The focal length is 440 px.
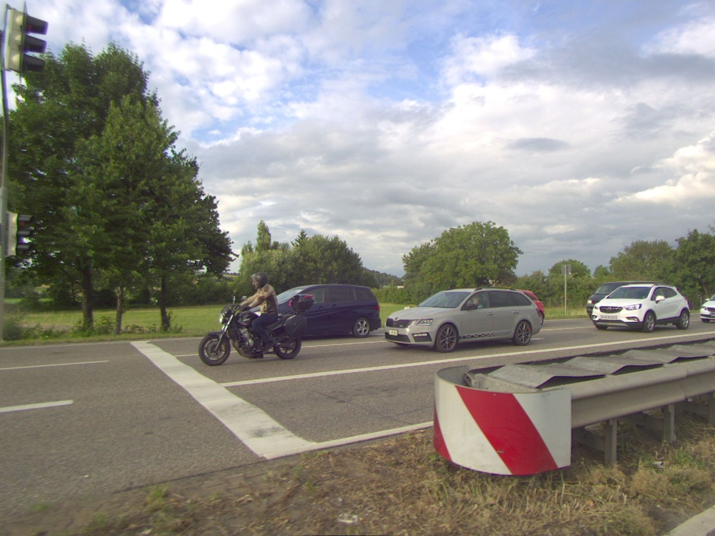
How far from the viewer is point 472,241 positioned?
71.2m

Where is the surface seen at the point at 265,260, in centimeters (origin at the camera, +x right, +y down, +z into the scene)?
(-1669, -127, 7949)

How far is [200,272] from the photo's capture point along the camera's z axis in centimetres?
1815

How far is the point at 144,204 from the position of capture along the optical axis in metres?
16.7

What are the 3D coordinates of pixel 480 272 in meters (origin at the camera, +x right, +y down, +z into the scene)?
(20.17, 0.78, 72.87)

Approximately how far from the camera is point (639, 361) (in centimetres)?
423

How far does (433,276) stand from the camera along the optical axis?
76.4 m

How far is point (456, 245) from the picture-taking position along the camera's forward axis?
71.5m

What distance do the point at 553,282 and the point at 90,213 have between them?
6106 cm

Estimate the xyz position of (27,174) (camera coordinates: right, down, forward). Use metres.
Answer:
(-14.49, -3.93, 19.01)

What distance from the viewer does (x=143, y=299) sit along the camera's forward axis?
226 feet

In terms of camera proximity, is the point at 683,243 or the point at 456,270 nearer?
the point at 683,243

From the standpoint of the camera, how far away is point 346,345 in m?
10.4

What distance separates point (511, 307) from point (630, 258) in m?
74.3

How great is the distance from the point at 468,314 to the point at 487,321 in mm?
671

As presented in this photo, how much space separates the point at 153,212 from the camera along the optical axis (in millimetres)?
19413

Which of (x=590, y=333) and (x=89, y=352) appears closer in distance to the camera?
(x=89, y=352)

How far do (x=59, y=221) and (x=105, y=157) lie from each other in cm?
314

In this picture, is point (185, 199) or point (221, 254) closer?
point (185, 199)

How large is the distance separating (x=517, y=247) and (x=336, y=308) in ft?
226

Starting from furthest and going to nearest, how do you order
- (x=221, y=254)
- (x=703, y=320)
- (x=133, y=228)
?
1. (x=221, y=254)
2. (x=703, y=320)
3. (x=133, y=228)

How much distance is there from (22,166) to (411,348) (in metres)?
18.5

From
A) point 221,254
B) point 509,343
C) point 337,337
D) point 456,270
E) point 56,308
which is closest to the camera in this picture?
point 509,343
